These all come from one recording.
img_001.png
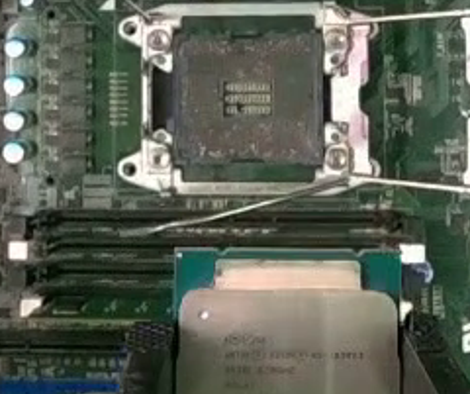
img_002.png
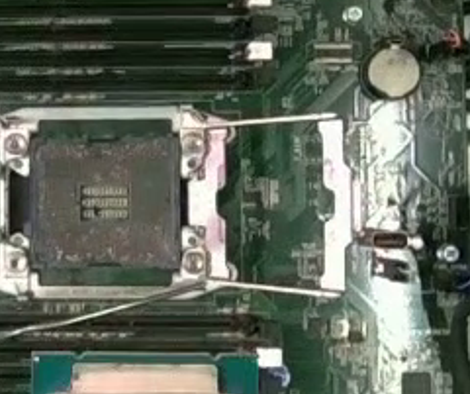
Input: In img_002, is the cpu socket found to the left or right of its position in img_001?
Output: left
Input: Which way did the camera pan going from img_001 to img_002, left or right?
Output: right
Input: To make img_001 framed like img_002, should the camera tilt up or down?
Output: up
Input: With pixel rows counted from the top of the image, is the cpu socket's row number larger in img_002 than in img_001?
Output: yes
